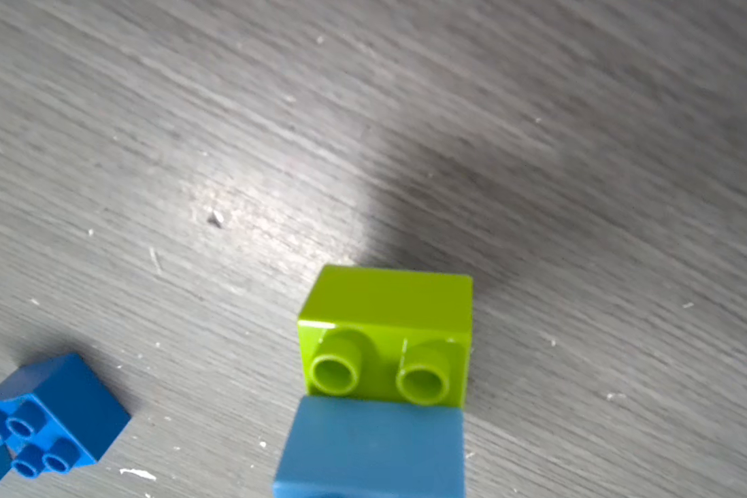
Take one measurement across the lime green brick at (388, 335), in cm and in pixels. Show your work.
Actual size ≈ 3.1 cm
Opposite edges: (298, 329), (470, 342)
Size in the image = √((470 - 298)² + (342 - 329)²) = 172 px
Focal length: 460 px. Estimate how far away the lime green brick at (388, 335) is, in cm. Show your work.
Distance from the camera = focal length · actual size / size in the image = 460 · 3.1 / 172 = 8.3 cm
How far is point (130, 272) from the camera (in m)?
0.134
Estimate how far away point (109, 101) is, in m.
0.108
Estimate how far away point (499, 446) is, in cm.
14.5
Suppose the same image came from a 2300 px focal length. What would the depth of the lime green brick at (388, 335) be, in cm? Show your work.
Distance from the camera = focal length · actual size / size in the image = 2300 · 3.1 / 172 = 41.5 cm
